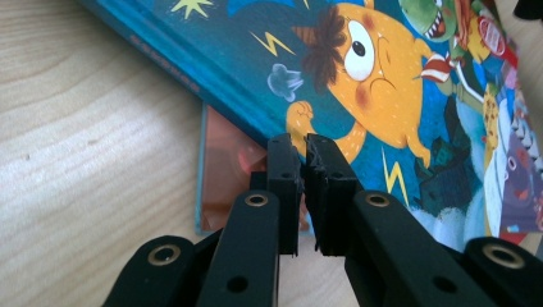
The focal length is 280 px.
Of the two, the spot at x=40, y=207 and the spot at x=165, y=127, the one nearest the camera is the spot at x=40, y=207.
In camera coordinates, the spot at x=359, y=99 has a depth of 16 cm.
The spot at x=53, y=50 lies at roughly 11 cm from the camera.
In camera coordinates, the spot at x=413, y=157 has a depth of 17 cm.
